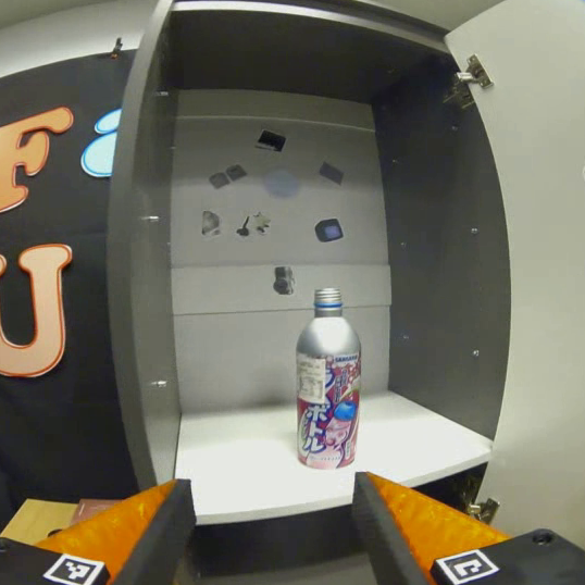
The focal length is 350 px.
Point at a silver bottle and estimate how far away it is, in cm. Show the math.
Position in the image: (331, 346)
Edge pixels: (297, 378), (360, 378)
Size in pixels = 360 - 297 = 63 px
True size ≈ 6.0 cm
Depth = focal length × true size / size in pixels = 350 × 6.0 / 63 = 33.3 cm
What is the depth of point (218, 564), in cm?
38.0
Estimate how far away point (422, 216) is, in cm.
47.2
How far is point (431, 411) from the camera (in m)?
0.486
